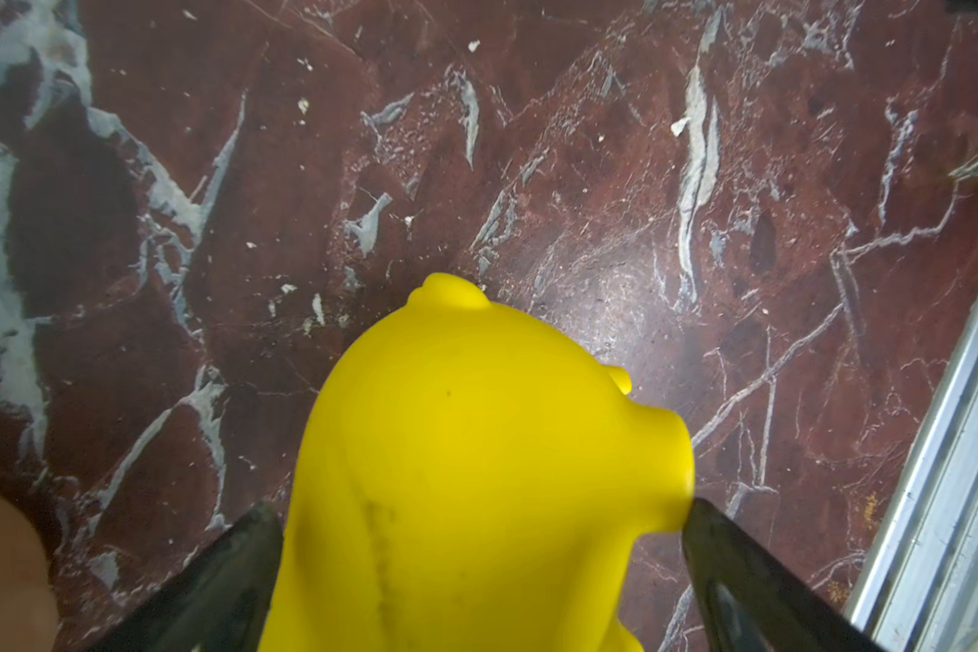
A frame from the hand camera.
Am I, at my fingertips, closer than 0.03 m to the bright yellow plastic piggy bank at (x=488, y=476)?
yes
